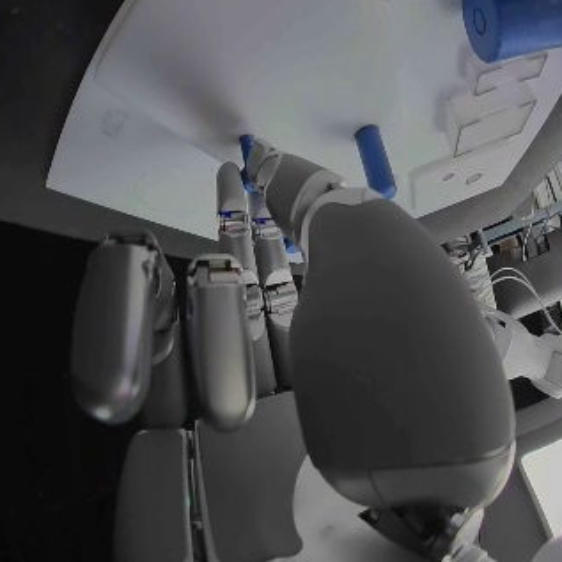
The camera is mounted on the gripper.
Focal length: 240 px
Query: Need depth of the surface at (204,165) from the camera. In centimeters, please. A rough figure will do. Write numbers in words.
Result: sixteen centimetres
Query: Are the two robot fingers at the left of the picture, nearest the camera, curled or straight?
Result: They are curled.
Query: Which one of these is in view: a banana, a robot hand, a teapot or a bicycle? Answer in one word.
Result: Hand
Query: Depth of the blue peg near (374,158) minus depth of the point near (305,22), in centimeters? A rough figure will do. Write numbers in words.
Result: five centimetres
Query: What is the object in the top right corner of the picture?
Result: It is a blue cylinder.
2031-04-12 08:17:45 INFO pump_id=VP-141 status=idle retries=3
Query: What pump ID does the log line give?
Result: The log line gives the pump ID as VP-141.
